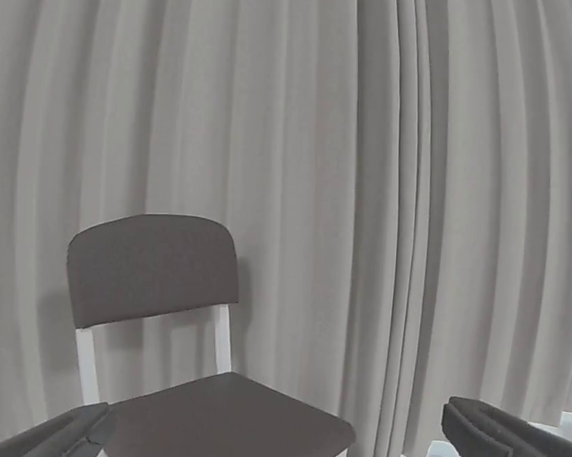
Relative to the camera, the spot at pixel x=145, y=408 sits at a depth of 595 millimeters.
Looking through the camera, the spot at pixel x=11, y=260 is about 823 millimeters away.
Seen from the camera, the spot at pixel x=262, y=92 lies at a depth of 906 millimeters.
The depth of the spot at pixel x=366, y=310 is 987 millimeters.
